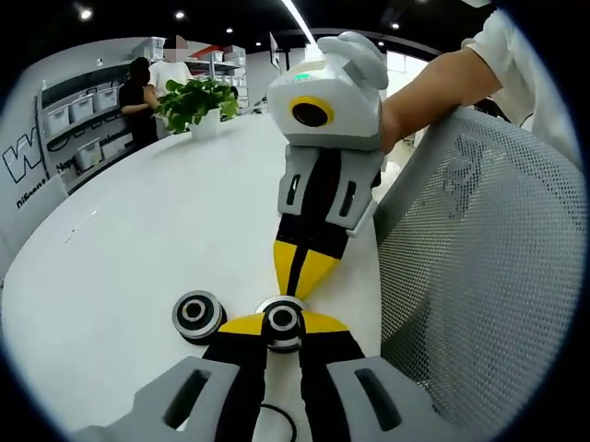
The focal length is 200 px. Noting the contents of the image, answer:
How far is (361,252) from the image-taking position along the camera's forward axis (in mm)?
194

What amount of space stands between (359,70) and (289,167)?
9.8cm

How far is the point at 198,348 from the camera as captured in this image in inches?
4.54

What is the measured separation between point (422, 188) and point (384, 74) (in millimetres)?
145

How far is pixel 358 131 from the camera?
110mm

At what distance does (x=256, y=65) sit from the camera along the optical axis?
3647mm

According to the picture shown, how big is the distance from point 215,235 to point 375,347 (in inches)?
8.06

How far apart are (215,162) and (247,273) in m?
0.363

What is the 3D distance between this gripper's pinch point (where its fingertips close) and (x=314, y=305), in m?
0.039

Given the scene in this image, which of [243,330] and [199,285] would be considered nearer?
[243,330]

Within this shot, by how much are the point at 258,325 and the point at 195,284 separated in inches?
4.03

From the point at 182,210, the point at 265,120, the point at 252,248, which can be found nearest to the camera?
the point at 252,248

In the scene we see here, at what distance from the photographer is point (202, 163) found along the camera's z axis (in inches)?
17.72

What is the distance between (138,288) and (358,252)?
24.1 cm

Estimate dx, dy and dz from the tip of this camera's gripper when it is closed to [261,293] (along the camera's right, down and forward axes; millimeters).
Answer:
(-29, 0, 44)

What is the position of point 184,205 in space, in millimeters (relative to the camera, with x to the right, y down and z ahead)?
(-173, -32, 284)

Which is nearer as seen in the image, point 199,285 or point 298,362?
point 298,362

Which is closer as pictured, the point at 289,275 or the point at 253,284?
the point at 289,275

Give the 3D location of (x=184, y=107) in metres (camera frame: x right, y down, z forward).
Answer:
(-0.413, -0.458, 0.574)

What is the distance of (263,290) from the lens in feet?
0.532

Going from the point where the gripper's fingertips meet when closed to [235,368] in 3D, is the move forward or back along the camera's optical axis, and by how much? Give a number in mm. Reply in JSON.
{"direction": "back", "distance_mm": 62}

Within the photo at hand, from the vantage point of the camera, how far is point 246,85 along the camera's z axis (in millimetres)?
3479

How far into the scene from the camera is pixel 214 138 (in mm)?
704

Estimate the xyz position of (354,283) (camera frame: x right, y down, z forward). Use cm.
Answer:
(5.7, 5.3, 16.5)

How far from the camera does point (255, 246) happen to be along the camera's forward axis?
20.7 centimetres

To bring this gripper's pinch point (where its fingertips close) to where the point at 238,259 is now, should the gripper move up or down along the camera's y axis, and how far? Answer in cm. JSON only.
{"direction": "up", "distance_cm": 2.4}

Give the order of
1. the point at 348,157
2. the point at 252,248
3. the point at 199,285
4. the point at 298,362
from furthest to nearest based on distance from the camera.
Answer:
the point at 252,248
the point at 199,285
the point at 348,157
the point at 298,362
